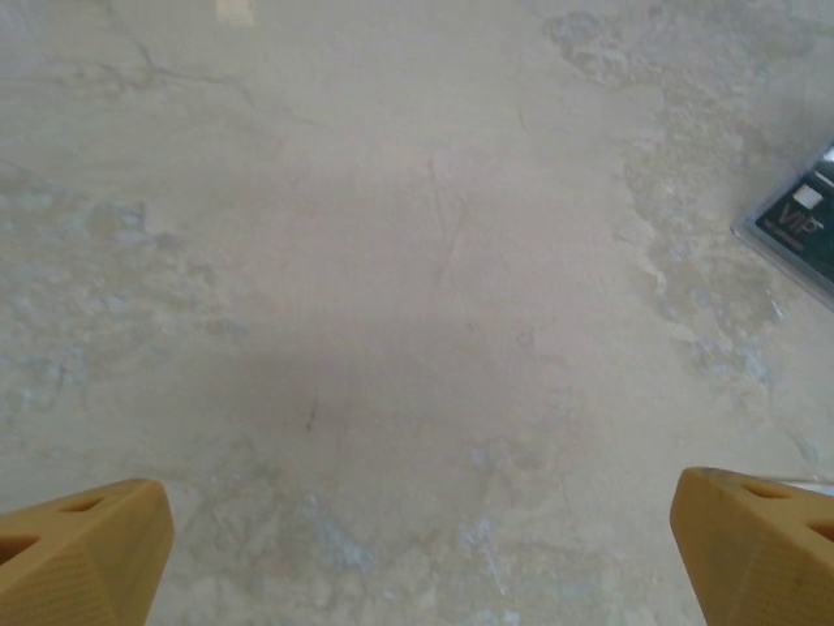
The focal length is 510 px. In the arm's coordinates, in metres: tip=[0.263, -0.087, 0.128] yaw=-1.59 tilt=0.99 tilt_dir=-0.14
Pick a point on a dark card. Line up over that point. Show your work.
Dark card: pixel (802, 223)
Spot straight below the gripper: (358, 547)
Gap right in the image ≈ 0.238 m
Gap up in the image ≈ 0.171 m
Image right, in the arm's axes = (cos(yaw), sin(yaw)) = (cos(-1.59), sin(-1.59)) = (-0.019, -1.000)
Image up, in the arm's axes = (-sin(yaw), cos(yaw)) = (1.000, -0.019)
Move = gap right · image right + gap up · image up = 0.238 · (-0.019, -1.000) + 0.171 · (1.000, -0.019) = (0.166, -0.241) m
New position = tip + move = (0.263, -0.087) + (0.166, -0.241) = (0.429, -0.328) m
Distance to move = √(0.166² + (-0.241)²) = 0.293 m
Already lined up (within 0.02 m)? 0.293 ≥ 0.02, so no
